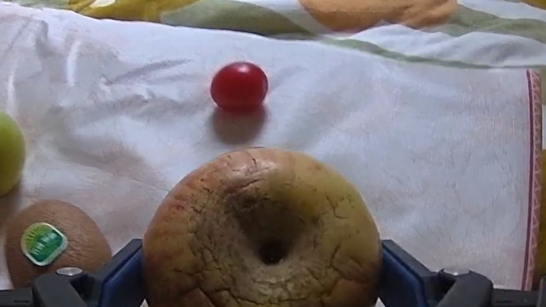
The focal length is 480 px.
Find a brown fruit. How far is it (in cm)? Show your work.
Position in the image: (262, 250)
Endpoints: (143, 262), (380, 262)
Size in pixels = 380 - 143 = 237 px
Real size: about 5.8 cm
Depth = focal length * real size / size in pixels = 480 * 5.8 / 237 = 11.7 cm
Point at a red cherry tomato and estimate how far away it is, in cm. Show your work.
Position in the image: (241, 83)
Endpoints: (210, 87), (267, 87)
Size in pixels = 267 - 210 = 57 px
Real size: about 3.3 cm
Depth = focal length * real size / size in pixels = 480 * 3.3 / 57 = 27.8 cm
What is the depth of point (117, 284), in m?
0.103
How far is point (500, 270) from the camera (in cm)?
19.5
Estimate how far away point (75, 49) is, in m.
0.322
